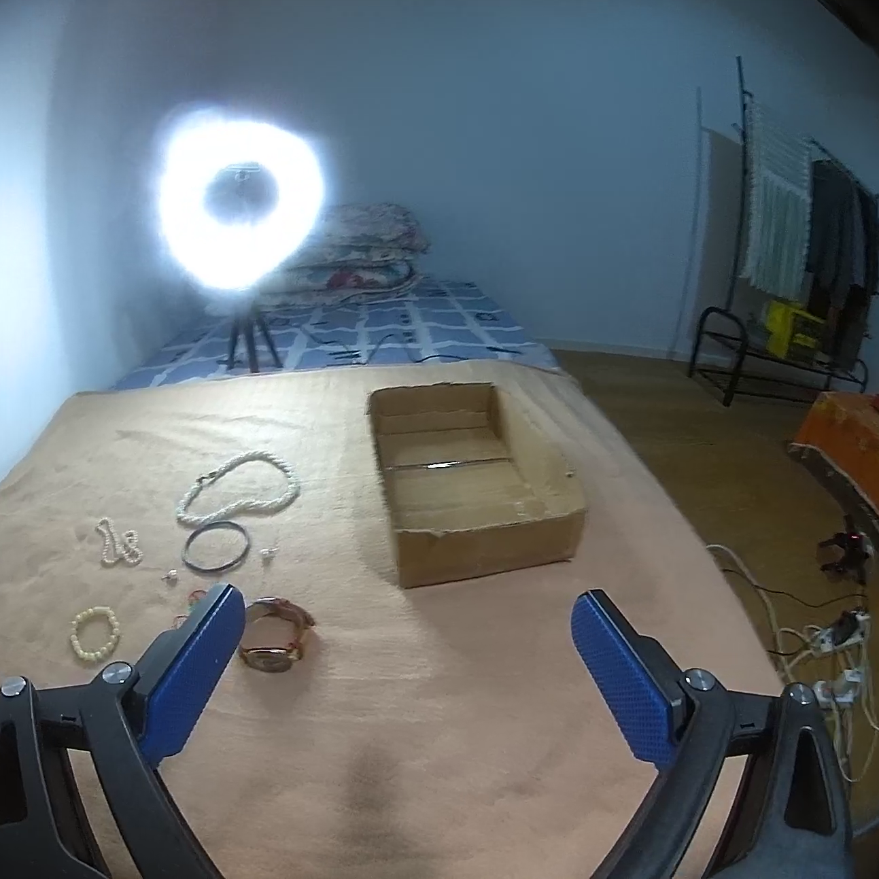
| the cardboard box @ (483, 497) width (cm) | 18.5 |
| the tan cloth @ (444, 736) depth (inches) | 9.1 |
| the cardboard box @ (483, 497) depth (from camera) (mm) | 426 |
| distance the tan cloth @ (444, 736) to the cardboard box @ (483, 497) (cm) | 24.8 |
